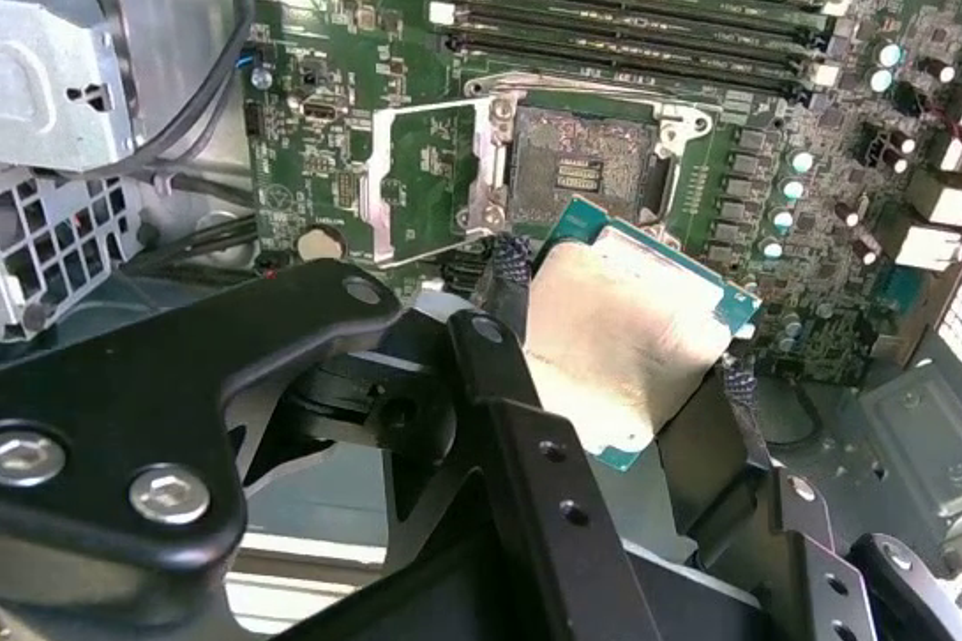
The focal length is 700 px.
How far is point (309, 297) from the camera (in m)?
0.095
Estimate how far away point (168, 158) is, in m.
0.317
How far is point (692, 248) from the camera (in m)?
0.323
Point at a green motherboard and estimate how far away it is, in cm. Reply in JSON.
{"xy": [733, 110], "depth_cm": 28.7}
